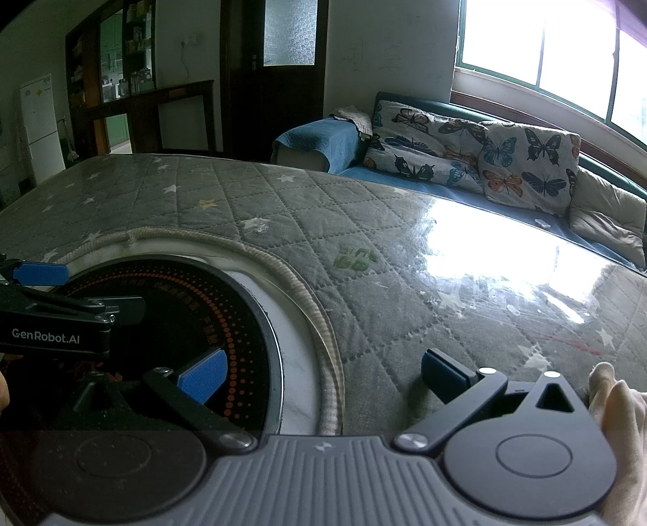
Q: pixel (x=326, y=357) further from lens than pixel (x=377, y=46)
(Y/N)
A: N
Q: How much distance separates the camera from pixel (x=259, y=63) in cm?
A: The camera sees pixel (x=259, y=63) at a depth of 190 centimetres.
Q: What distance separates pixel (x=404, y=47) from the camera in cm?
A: Pixel (x=404, y=47) is at a depth of 130 centimetres.
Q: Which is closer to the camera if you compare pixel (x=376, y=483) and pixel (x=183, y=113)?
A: Looking at pixel (x=376, y=483) and pixel (x=183, y=113), the camera sits closer to pixel (x=376, y=483).
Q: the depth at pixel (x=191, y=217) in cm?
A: The distance between the lens and pixel (x=191, y=217) is 28 centimetres.
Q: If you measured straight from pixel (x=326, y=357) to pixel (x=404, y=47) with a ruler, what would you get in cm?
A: The real-world distance between pixel (x=326, y=357) and pixel (x=404, y=47) is approximately 185 centimetres.
